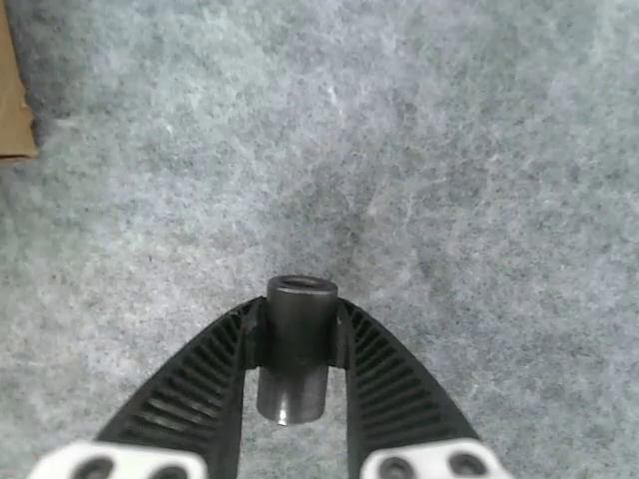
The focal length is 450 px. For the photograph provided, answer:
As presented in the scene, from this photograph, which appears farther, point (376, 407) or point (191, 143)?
point (191, 143)

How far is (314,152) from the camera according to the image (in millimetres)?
135

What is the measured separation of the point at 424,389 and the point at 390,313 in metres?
0.052

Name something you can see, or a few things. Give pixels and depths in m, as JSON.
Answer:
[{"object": "dark sleeve", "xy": [294, 384], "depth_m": 0.116}]

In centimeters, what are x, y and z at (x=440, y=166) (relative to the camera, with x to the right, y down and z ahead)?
(3.4, -2.2, 13.5)

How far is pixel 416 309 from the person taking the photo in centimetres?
14.3

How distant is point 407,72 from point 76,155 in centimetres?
10.1

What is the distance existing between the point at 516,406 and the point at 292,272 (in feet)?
0.285

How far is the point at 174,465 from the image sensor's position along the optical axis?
0.240 feet

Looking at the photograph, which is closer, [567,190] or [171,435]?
[171,435]

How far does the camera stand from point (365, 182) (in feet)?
0.448

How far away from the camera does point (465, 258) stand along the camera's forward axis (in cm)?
14.0

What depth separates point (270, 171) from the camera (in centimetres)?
13.6

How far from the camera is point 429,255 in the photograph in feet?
0.460

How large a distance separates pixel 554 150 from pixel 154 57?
121mm

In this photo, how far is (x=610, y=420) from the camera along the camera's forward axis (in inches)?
5.96

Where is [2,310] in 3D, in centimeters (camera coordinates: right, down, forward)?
(-10.4, 2.3, 14.4)
